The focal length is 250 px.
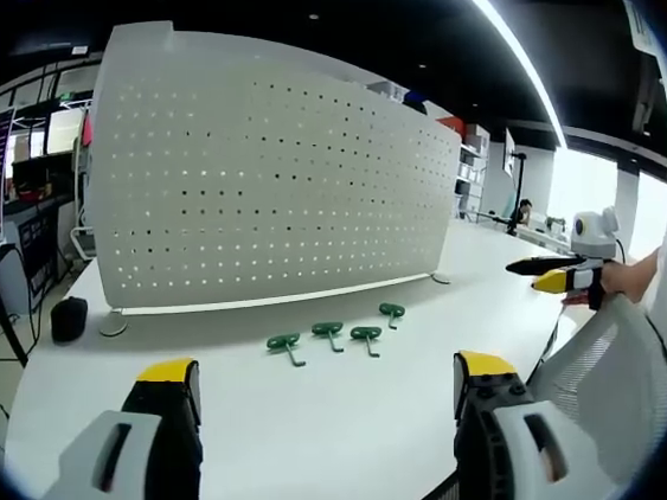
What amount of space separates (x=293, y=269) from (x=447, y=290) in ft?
1.20

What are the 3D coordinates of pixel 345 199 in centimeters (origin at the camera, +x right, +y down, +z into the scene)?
(2.0, -8.3, 41.0)

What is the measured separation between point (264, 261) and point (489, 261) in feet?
2.79

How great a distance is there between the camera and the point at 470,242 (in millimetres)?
1125

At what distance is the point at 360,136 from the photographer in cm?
38.4

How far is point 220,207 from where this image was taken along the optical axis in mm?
311

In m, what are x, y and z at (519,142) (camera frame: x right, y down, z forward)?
(4.047, -2.271, 3.935)

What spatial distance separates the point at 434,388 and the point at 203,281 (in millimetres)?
345

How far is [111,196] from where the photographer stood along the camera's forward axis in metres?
0.22

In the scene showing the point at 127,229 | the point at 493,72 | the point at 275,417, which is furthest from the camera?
the point at 493,72

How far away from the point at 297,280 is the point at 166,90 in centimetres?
35.4

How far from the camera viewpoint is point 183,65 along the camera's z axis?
0.693 feet

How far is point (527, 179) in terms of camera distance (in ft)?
13.04

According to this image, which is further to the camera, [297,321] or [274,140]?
[297,321]

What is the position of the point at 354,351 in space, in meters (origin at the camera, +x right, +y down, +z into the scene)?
(0.029, 0.136, 0.318)

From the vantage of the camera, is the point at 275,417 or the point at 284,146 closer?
the point at 275,417

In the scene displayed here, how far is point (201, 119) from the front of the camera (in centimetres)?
25.5

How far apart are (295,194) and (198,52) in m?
0.26

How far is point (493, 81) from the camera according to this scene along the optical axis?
2.48 m

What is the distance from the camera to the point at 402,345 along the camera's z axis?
338mm

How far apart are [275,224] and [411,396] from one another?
0.29 metres

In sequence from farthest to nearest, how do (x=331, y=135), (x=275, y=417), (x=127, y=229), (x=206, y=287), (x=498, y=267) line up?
(x=498, y=267) > (x=331, y=135) > (x=206, y=287) > (x=127, y=229) > (x=275, y=417)

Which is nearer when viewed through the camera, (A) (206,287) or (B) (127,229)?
(B) (127,229)
